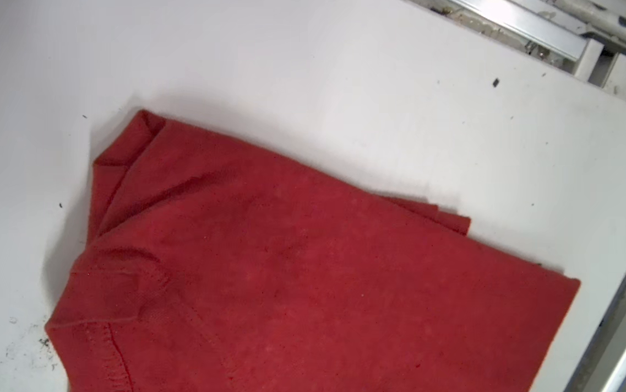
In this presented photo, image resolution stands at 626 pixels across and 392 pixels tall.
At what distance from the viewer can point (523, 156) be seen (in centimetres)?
18.9

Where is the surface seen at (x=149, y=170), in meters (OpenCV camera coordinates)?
(-0.069, -0.009, 0.153)

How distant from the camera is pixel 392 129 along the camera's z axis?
0.177 metres

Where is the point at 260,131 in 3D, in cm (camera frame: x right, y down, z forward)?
(-2.4, -2.5, 16.8)

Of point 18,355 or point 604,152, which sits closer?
point 18,355

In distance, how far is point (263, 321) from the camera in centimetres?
16.9

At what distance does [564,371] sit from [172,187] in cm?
23.3

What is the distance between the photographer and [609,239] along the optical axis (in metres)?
0.203

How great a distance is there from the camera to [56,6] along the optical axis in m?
0.149

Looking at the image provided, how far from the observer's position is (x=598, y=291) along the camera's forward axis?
0.679 feet

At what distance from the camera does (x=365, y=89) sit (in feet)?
0.567

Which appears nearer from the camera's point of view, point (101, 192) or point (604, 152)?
point (101, 192)

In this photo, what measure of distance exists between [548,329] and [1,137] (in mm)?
272

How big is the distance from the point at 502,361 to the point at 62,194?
8.96 inches

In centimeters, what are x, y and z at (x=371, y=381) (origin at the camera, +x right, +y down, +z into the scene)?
(3.0, 8.9, 18.3)

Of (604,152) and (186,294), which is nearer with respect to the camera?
(186,294)

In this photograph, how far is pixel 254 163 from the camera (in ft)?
0.525

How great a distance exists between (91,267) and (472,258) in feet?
0.568

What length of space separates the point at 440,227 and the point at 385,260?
0.029m

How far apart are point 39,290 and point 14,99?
3.10 inches

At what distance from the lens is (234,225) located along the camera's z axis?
160 mm
